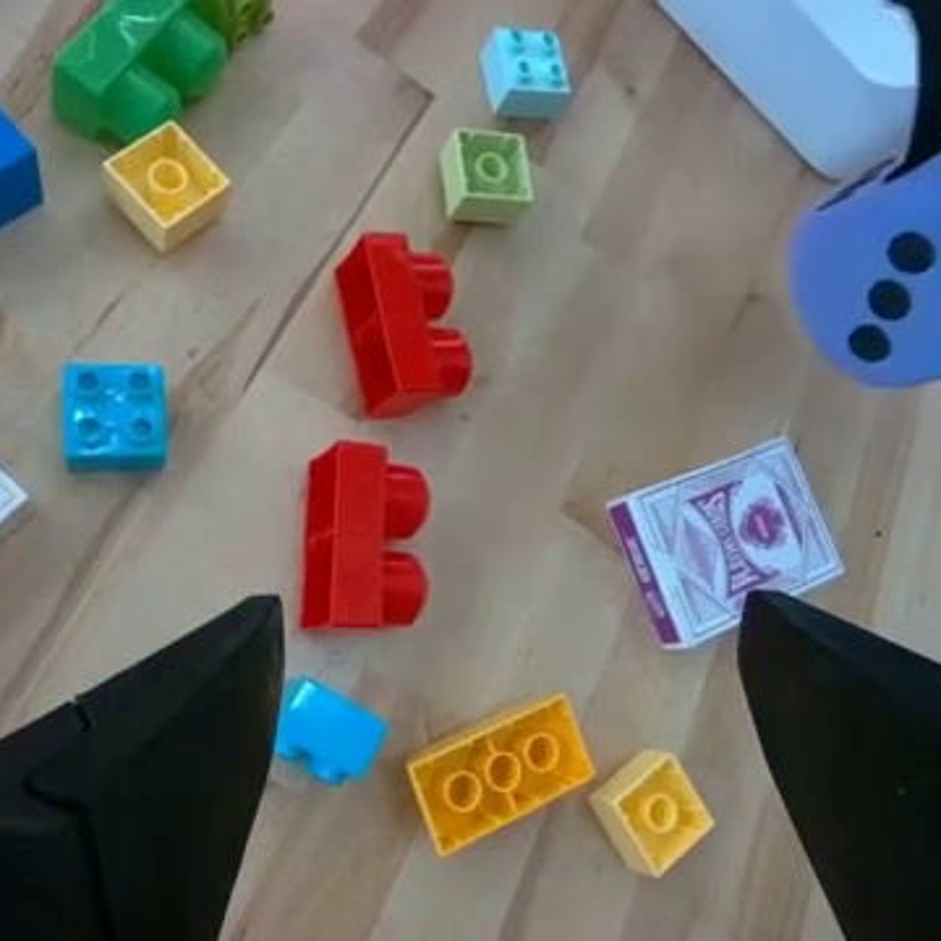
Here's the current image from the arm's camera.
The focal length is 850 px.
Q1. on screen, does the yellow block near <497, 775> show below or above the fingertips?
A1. below

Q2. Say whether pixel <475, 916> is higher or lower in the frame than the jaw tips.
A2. lower

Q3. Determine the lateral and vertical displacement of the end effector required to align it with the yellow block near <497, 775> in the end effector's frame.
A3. right by 0.9 cm / down by 14.2 cm

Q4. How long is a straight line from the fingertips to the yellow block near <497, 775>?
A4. 20.3 cm

